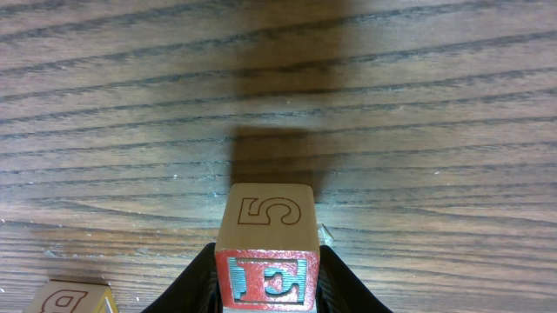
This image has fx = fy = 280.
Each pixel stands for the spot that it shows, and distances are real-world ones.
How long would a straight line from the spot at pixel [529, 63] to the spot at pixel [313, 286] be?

Roughly 3.5 in.

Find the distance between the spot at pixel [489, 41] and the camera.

I'd say 3.0 in.

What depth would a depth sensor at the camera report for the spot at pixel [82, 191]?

4.3 in from the camera.

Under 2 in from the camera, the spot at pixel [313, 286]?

Nope

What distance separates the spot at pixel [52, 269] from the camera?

5.4 in, roughly.

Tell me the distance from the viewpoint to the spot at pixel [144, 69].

That's 3.3 in.

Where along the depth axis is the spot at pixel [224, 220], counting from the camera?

3.4 in, roughly.

